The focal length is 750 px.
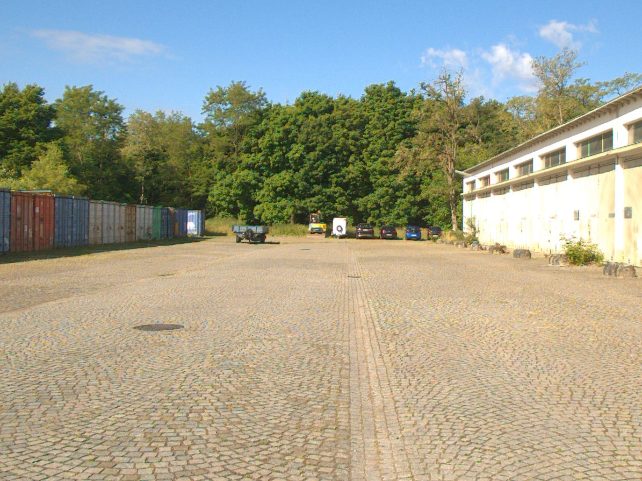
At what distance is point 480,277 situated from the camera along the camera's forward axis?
852 inches

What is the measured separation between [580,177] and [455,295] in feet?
58.8

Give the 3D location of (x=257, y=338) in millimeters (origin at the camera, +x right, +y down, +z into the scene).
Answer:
(-837, 1237, 10106)

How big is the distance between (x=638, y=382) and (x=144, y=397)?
454 centimetres

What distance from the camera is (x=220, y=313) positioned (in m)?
13.1

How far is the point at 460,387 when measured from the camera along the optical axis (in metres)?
7.11

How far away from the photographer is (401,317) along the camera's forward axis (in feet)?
41.2

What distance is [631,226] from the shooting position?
25.8 meters

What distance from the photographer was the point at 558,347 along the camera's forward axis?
916cm

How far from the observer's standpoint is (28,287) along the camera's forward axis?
712 inches

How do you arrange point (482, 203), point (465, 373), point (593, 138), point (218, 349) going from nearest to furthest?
point (465, 373)
point (218, 349)
point (593, 138)
point (482, 203)

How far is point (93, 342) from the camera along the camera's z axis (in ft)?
32.0

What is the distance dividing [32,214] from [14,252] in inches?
97.2

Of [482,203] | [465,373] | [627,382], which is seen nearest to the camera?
[627,382]

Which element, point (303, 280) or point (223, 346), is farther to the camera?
point (303, 280)

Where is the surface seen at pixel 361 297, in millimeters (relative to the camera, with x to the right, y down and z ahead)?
(905, 1208, 16920)

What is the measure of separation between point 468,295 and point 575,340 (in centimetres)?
645

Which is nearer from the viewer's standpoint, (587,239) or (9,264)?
(9,264)

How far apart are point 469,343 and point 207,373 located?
142 inches

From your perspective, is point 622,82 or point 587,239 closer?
point 587,239

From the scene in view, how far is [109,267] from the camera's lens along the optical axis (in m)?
27.0

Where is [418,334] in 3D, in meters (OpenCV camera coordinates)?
(1.36, 1.25, 10.49)

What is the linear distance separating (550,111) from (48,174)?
4226cm
